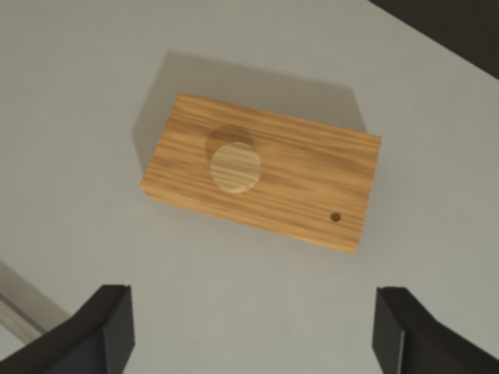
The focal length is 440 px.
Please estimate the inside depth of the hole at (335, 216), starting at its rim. 0.006m
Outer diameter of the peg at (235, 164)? 0.038m
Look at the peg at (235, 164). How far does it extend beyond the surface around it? 0.009m
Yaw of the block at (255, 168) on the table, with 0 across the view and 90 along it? 17 degrees
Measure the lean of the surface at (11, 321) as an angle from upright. 90 degrees
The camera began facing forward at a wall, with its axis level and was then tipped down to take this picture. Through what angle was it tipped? 67 degrees
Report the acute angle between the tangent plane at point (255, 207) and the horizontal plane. 0 degrees
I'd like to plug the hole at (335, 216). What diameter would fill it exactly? 0.008m
